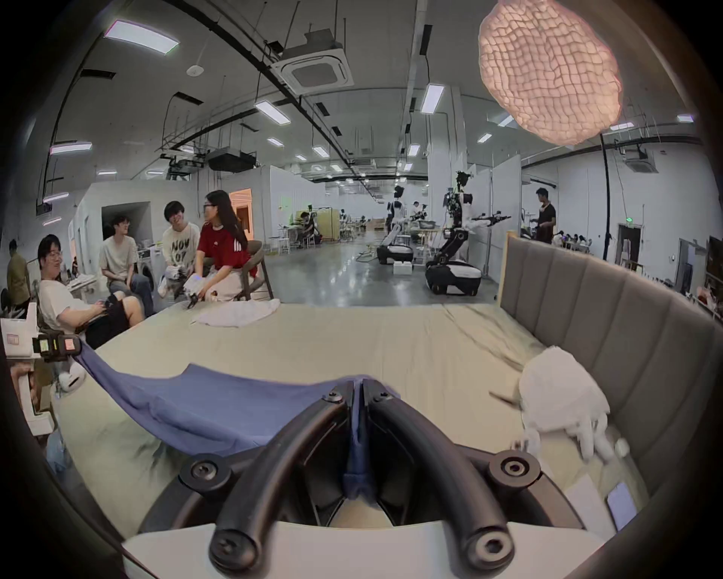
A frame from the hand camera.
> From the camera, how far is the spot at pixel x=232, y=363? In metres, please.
about 0.65 m
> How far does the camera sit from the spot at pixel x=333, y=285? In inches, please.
about 124 in
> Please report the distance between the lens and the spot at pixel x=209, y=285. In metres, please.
about 1.22 m
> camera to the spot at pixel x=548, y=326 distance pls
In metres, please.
about 0.57 m
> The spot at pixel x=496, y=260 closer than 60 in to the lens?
no
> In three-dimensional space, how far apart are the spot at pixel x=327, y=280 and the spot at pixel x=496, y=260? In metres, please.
about 2.66 m
